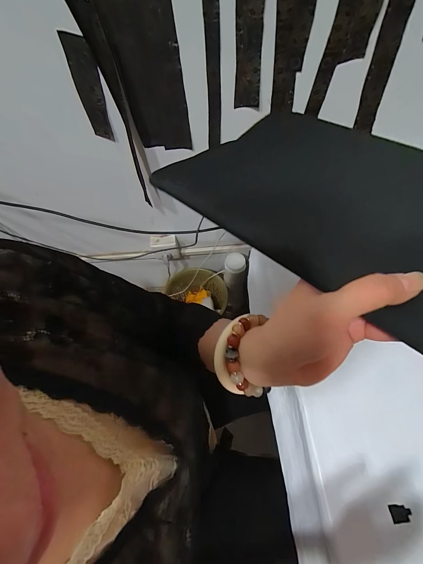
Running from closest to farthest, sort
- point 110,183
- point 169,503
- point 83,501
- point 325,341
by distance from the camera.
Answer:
point 325,341 < point 83,501 < point 169,503 < point 110,183

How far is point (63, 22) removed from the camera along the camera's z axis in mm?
393

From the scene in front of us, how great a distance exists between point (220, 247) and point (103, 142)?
49.4 centimetres

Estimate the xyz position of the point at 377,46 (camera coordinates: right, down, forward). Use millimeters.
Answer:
(286, -406, 438)

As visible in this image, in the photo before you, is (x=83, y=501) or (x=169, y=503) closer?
(x=83, y=501)

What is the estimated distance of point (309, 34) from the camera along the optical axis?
16.45 inches

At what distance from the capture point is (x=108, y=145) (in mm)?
580

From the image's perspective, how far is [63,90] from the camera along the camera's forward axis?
49.3 centimetres

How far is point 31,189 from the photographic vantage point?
74.2 cm

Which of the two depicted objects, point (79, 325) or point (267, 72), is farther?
point (267, 72)

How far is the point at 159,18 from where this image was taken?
1.286 ft

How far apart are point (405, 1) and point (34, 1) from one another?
0.56 meters

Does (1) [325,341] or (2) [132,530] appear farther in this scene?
(2) [132,530]

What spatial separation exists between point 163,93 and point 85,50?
137mm

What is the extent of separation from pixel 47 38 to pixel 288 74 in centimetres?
41.8

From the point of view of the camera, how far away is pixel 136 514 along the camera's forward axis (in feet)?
0.72

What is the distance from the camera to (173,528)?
0.25 meters

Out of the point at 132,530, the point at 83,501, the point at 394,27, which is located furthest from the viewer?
the point at 394,27

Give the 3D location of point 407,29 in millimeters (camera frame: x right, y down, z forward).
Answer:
(318, -408, 412)

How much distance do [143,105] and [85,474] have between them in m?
0.59

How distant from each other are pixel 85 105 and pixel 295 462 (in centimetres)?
76.6

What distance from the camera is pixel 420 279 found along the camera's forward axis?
6.40 inches

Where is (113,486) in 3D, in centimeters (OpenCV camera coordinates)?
(-7.7, 16.0, 19.9)
